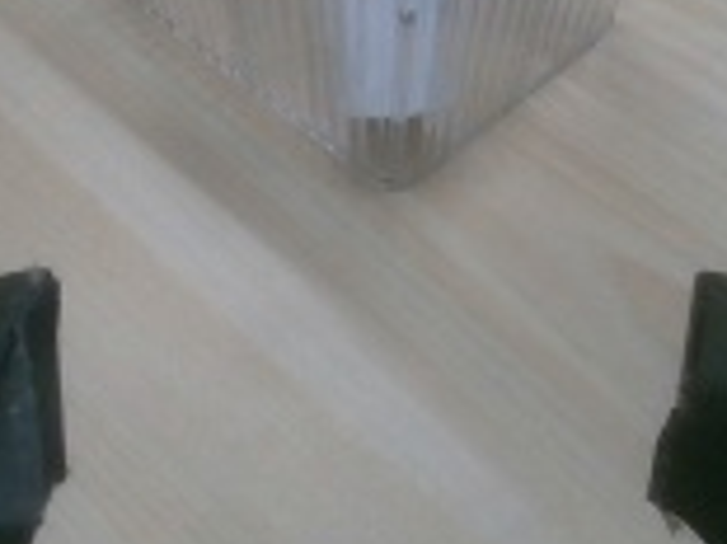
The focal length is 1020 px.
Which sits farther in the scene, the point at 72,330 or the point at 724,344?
the point at 72,330

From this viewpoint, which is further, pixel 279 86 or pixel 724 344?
pixel 279 86

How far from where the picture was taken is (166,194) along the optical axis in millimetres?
220

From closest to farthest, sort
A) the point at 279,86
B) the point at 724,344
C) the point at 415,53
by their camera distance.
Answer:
1. the point at 724,344
2. the point at 415,53
3. the point at 279,86

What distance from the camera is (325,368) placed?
0.198m

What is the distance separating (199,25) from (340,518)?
118mm

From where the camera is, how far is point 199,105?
0.234 meters

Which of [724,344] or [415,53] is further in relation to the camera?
[415,53]

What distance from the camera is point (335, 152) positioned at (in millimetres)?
225

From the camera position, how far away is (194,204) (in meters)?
0.218

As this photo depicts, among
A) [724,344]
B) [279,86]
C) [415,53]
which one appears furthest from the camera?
[279,86]

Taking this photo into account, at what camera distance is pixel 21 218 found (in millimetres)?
215

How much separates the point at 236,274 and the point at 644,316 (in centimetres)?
8.2

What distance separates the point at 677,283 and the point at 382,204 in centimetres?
6.2

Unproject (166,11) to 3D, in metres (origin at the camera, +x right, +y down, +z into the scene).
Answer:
(-0.048, -0.063, 0.242)

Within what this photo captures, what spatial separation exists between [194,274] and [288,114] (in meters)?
0.045

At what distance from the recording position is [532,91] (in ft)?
0.776

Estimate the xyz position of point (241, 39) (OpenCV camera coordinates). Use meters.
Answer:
(-0.027, -0.051, 0.222)

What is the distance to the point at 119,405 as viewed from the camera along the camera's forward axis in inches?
7.55

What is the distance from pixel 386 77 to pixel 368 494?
0.078m

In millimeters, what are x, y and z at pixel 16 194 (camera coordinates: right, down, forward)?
(-77, -17, 219)

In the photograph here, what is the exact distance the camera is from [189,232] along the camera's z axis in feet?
0.702

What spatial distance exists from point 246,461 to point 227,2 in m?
0.097
